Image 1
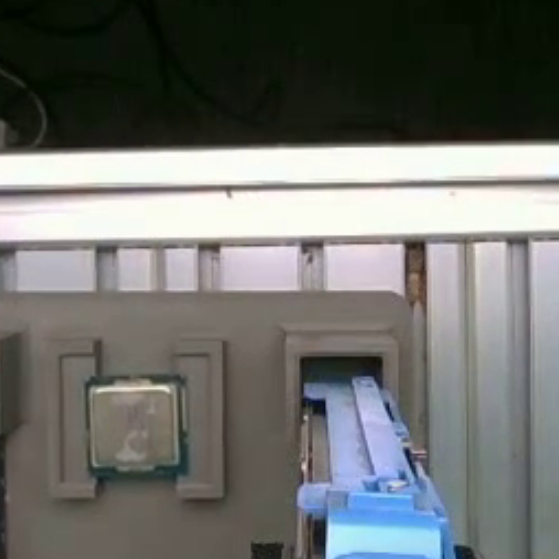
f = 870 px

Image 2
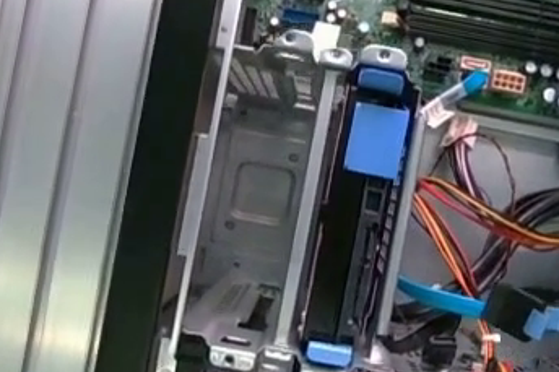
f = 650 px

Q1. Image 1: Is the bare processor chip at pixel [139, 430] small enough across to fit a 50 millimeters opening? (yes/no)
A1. yes

